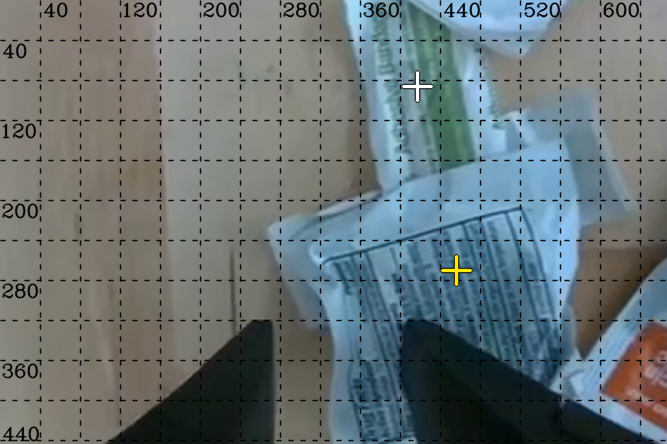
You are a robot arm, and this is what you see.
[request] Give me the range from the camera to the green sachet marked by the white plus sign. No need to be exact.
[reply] 4 in.
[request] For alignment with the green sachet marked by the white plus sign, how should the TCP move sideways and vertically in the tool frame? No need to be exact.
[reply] Just 0 in right and 2 in up.
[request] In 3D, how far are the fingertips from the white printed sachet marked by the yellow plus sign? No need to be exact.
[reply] 1 in in a straight line.
